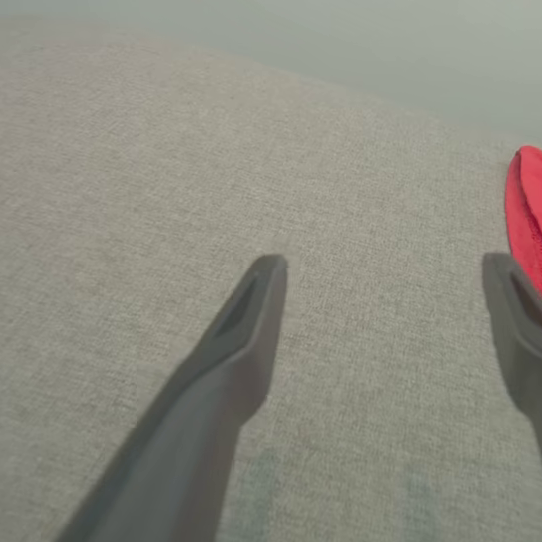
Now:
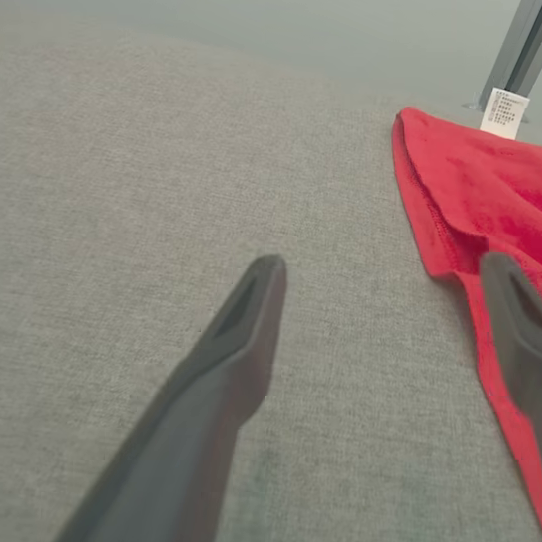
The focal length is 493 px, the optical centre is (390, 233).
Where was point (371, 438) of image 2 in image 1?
[521, 528]
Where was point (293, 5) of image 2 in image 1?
[394, 39]
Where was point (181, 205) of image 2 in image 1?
[317, 249]
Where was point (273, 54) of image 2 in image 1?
[369, 85]
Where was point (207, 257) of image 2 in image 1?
[345, 307]
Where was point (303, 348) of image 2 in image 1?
[446, 417]
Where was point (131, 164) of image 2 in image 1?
[268, 202]
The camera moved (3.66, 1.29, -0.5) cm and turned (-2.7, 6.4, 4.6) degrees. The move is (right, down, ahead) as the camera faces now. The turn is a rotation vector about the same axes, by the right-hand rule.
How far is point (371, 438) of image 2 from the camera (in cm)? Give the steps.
Match in image 1: (521, 528)
Lens distortion: too large to triangulate
Depth by eye ~ 16.3 cm
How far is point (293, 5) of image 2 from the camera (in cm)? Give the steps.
Match in image 1: (394, 39)
Lens distortion: small
Corrected for the turn = (394, 39) rotated by (2.7, -6.4, -4.6) degrees = (321, 13)
Shift in x = 321 - 293 = 28 px
Pixels from centre = 321 - 390 = -69 px
Depth = (focal length * move right - pixels from centre * move ahead) / shift = (493 * 3.66 - (-69) * (-0.5)) / 28 = (1804.38 - 34.5) / 28 = 1769.88 / 28 = 63.2 cm
